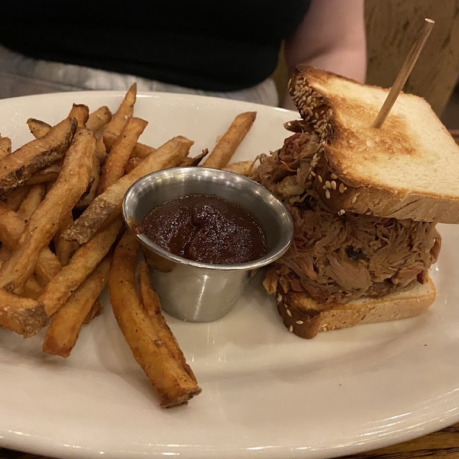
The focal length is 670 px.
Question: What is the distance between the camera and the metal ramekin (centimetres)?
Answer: 25.0 centimeters.

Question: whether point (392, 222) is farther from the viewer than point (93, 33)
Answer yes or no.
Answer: No.

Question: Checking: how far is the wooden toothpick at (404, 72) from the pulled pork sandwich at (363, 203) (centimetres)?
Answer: 5.7 centimeters.

